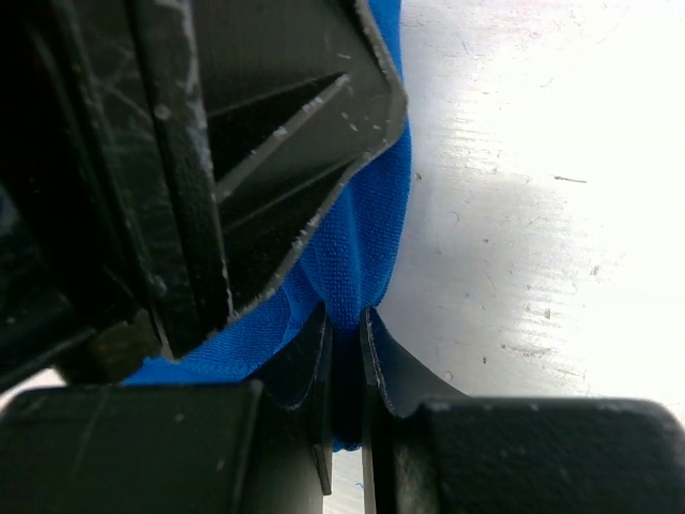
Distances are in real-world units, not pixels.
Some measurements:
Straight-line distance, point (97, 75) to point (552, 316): 141mm.
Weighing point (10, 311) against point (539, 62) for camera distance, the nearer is point (10, 311).
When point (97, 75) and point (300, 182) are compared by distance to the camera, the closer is point (97, 75).
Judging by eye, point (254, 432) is 34mm from the camera.
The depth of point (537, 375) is 143mm.
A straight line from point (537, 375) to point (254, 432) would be 133mm long.
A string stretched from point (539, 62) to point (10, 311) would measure 143mm.
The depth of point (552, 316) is 139mm.
